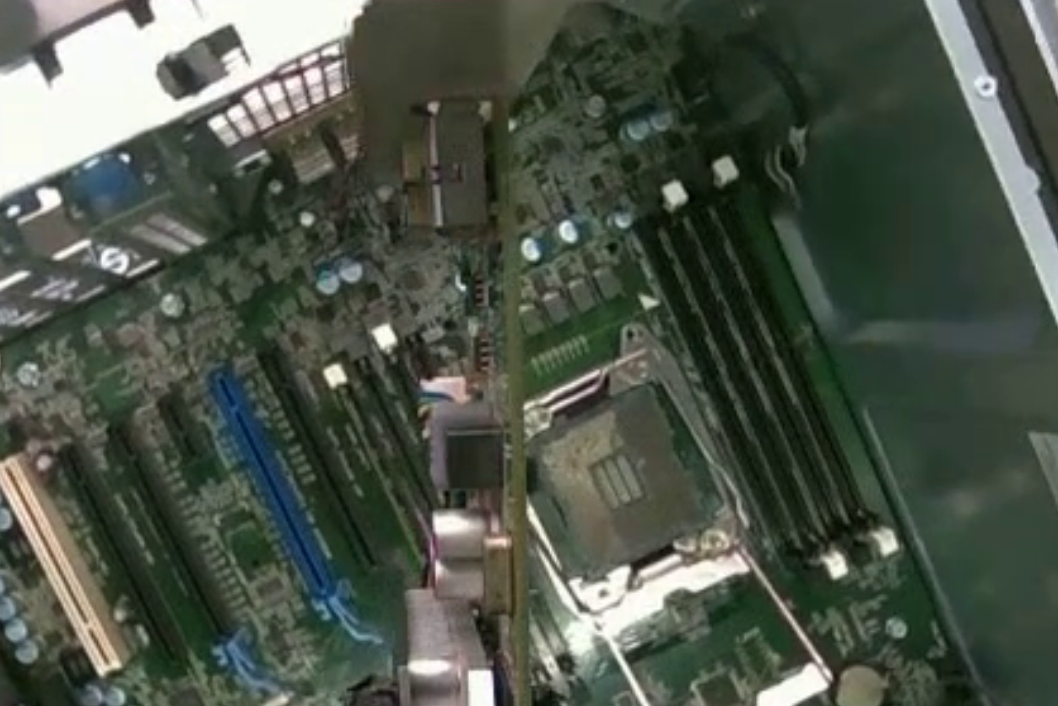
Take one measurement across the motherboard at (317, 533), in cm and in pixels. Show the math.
Physical span ≈ 32.0 cm
Endpoints: (7, 642), (824, 356)
Apparent span = √((824 − 7)² + (642 − 356)²) = 866 px
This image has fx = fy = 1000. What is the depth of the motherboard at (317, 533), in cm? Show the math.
Distance = focal length × physical span / apparent span = 1000 × 32.0 / 866 = 37.0 cm
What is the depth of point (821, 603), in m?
0.378
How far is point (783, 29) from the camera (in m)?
0.295
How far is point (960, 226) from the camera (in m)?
0.247
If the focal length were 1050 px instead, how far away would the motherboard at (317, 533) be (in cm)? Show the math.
Distance = focal length × physical span / apparent span = 1050 × 32.0 / 866 = 38.8 cm
